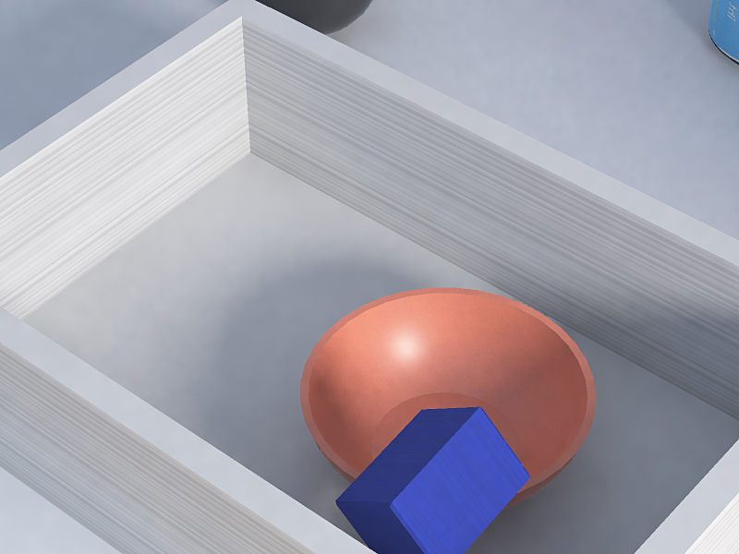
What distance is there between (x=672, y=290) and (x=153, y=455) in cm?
20.4

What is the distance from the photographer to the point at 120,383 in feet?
2.33

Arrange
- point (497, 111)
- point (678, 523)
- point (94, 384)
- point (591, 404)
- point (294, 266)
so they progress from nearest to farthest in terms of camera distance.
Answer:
point (678, 523)
point (94, 384)
point (591, 404)
point (294, 266)
point (497, 111)

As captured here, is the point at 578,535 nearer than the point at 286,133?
Yes

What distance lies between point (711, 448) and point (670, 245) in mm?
78

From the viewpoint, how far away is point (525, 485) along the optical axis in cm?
62.8

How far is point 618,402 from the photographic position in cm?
70.2

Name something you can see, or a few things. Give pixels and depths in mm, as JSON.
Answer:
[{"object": "bowl", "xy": [448, 369], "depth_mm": 702}]

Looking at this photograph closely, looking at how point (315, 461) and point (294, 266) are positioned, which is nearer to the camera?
point (315, 461)

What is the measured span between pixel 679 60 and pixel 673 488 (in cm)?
26.1

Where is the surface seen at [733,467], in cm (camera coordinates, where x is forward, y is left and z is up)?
(58.4, -11.4, -6.0)

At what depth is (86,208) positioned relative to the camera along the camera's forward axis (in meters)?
0.74

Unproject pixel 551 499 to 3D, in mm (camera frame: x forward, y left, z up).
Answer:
(668, -65, -79)

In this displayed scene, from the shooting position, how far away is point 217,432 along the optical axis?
2.270 ft

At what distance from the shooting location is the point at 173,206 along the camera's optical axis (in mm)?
782

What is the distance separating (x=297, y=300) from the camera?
743 millimetres

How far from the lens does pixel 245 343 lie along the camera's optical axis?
0.72m

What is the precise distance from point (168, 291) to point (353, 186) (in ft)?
0.29
